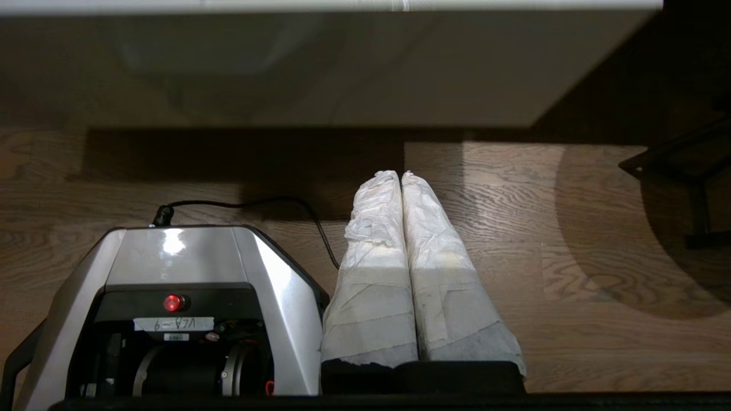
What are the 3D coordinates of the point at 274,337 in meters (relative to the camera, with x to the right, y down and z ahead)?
(-0.146, 0.196, 0.570)

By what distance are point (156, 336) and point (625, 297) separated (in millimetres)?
938

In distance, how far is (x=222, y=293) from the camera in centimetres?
59.4

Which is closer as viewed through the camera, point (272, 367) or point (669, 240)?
point (272, 367)

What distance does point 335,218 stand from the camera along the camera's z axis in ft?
2.82

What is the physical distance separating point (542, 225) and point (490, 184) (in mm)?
147

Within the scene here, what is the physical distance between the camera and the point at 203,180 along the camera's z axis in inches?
34.92

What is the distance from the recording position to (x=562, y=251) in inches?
32.41

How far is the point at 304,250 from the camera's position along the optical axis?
84.7 cm

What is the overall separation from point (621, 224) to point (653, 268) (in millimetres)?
120

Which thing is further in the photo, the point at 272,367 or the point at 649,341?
the point at 649,341

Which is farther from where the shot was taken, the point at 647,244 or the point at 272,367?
the point at 647,244

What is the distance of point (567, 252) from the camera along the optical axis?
82.3 cm

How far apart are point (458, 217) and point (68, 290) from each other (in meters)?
0.76

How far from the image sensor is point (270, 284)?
59.2 centimetres

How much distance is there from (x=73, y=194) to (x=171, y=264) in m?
0.51

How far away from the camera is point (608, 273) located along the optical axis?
81.6 centimetres

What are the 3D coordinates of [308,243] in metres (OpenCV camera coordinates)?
(-0.138, 0.076, 0.850)

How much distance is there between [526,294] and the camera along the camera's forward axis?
2.656 feet

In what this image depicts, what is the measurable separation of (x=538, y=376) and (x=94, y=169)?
1143 millimetres

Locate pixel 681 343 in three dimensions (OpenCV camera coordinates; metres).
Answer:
(0.687, 0.292, 0.802)
